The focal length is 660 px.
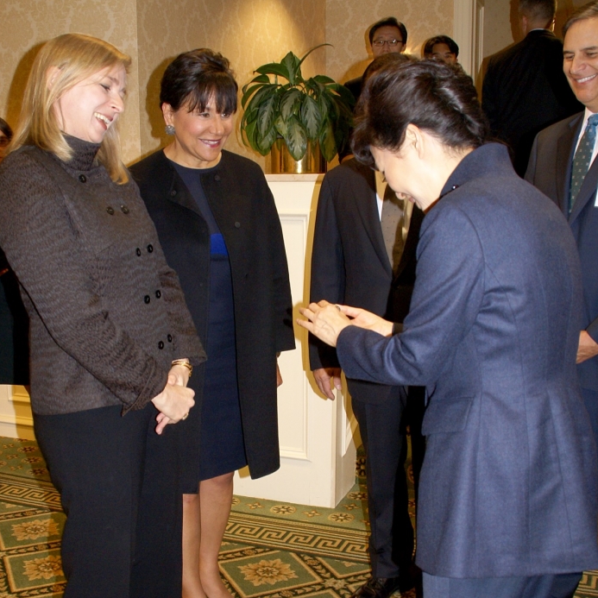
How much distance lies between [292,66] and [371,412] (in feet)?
5.95

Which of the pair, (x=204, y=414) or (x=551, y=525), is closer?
(x=551, y=525)

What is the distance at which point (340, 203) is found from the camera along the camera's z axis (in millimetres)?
2151

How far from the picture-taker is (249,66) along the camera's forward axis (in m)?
4.78

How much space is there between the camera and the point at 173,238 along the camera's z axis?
2.02 m

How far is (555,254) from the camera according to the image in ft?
3.88

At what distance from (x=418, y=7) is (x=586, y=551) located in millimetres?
5765

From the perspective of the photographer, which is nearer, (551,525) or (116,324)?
(551,525)

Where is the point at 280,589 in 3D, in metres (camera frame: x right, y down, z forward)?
(-0.06, 1.03, 2.35)

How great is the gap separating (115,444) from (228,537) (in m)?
1.40

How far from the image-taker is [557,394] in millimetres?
1193

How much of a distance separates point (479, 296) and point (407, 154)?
1.09 feet

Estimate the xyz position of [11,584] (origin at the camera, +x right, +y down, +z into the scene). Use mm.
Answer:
(-1042, 1036, 2404)

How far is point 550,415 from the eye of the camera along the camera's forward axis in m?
1.18

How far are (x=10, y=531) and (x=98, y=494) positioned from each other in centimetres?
163

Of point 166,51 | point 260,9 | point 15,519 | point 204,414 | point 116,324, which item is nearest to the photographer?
point 116,324

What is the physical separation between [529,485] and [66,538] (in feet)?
3.29

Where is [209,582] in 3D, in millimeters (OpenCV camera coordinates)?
(-293, 924, 2166)

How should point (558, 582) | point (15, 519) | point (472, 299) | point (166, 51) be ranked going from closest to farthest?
point (472, 299) < point (558, 582) < point (15, 519) < point (166, 51)

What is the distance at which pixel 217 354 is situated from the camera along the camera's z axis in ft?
6.89

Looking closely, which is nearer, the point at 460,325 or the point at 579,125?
the point at 460,325

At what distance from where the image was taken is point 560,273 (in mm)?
1188

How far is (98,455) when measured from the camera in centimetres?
149
